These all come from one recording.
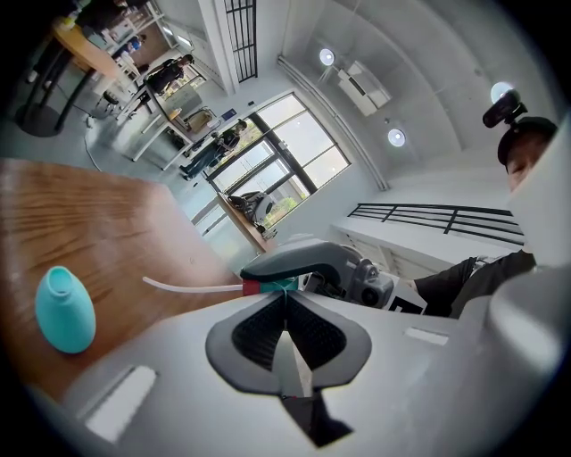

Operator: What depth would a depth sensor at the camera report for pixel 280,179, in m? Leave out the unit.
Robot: 4.13
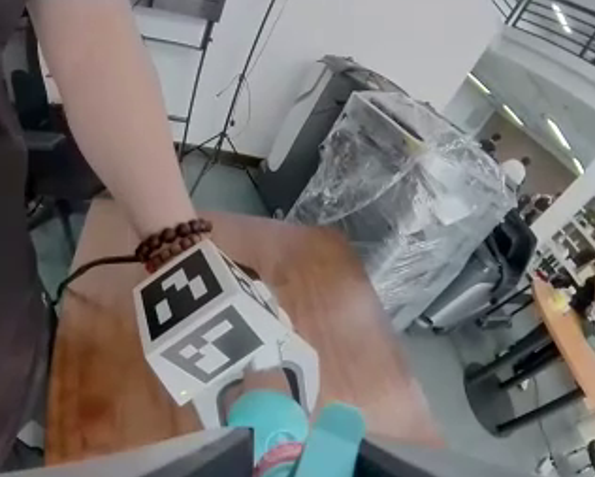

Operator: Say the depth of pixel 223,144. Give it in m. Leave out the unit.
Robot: 1.92
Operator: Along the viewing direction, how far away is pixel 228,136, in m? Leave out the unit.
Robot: 1.90
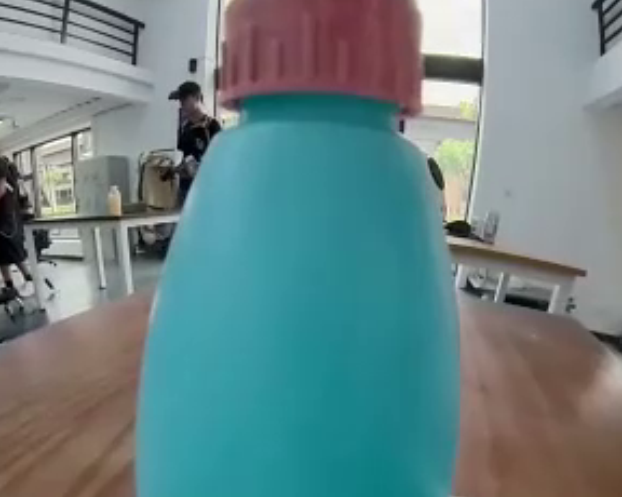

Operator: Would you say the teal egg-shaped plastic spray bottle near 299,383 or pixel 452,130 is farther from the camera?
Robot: pixel 452,130
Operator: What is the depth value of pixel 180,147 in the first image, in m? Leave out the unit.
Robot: 3.12
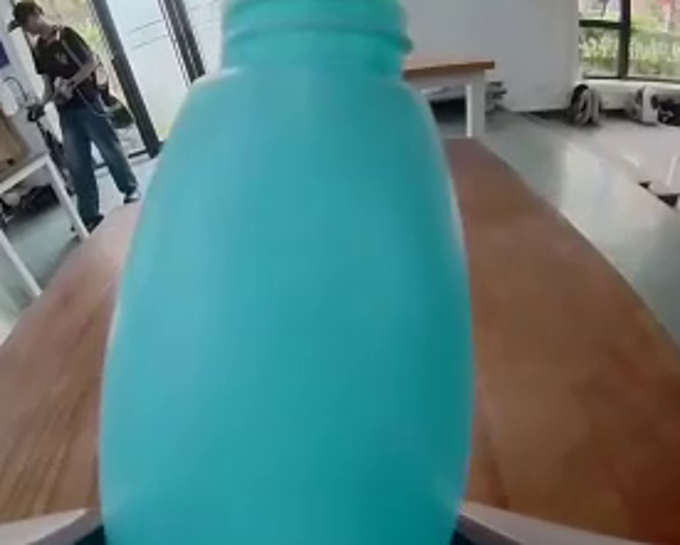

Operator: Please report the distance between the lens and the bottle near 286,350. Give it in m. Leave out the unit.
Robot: 0.05
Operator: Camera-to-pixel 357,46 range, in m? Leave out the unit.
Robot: 0.06
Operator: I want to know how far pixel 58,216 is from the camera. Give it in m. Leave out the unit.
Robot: 3.13
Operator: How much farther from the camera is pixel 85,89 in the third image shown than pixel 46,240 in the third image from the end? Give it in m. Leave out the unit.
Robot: 2.42
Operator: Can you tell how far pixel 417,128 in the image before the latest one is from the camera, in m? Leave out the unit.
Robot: 3.93
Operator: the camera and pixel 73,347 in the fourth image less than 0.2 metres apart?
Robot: No.
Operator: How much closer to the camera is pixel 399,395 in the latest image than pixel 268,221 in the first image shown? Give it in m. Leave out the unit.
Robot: 4.22
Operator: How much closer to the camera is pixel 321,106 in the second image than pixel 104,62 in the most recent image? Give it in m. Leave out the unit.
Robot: 1.87
